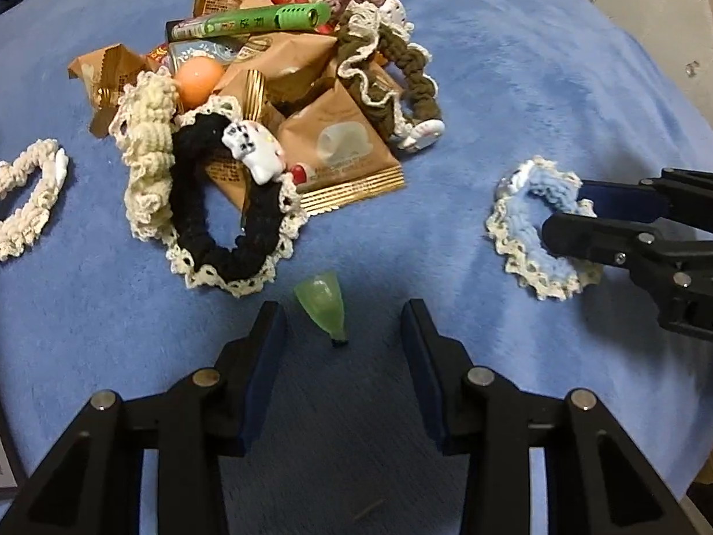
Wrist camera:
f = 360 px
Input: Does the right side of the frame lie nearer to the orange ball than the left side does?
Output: no
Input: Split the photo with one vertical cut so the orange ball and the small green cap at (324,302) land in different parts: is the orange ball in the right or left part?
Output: left
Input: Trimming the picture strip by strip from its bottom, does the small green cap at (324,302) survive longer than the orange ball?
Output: no
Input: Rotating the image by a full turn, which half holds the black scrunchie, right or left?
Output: left
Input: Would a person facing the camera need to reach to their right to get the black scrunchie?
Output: yes
